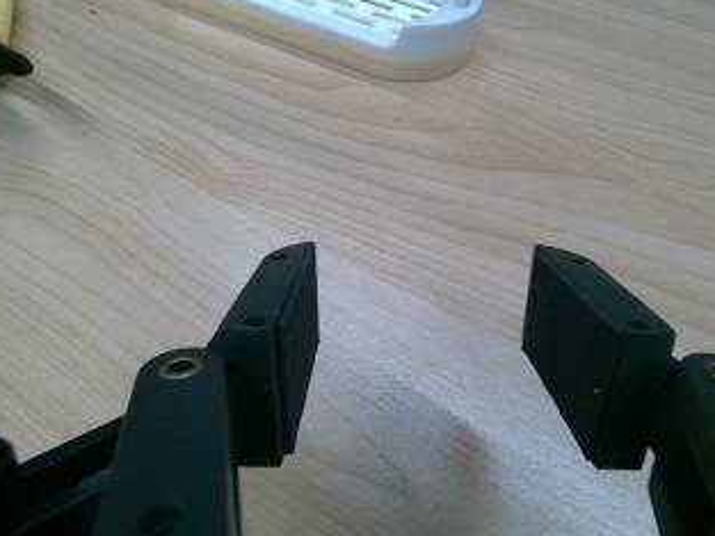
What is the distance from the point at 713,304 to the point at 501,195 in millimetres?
75

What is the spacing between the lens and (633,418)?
0.241ft

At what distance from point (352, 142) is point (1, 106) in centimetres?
13.8

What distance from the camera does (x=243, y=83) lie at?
21.1 cm

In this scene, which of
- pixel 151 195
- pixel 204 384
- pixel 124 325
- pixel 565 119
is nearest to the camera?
pixel 204 384

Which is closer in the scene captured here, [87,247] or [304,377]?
[304,377]

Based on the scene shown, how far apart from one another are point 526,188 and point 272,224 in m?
0.091

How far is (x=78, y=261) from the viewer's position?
0.153 meters

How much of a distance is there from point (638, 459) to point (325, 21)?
20.5 cm

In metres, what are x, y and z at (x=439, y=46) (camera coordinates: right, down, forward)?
(0.034, -0.092, 0.204)

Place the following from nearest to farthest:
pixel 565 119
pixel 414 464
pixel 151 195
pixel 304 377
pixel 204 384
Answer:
pixel 204 384 < pixel 304 377 < pixel 414 464 < pixel 151 195 < pixel 565 119

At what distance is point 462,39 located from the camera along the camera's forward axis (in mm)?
208

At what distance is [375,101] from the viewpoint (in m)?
0.206

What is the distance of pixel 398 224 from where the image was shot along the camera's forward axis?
164mm

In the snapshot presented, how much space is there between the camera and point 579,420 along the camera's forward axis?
81 mm

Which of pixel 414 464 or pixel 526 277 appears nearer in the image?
pixel 414 464

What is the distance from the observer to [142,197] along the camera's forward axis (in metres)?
0.170

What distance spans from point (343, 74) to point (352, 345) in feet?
0.437

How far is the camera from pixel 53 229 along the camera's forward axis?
0.161 meters

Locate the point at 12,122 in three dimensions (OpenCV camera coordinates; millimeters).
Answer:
(-130, -55, 193)

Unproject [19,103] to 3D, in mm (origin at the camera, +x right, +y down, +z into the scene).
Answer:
(-132, -65, 200)

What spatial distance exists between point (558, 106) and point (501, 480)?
15.9 centimetres

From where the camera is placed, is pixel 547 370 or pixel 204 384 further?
pixel 547 370
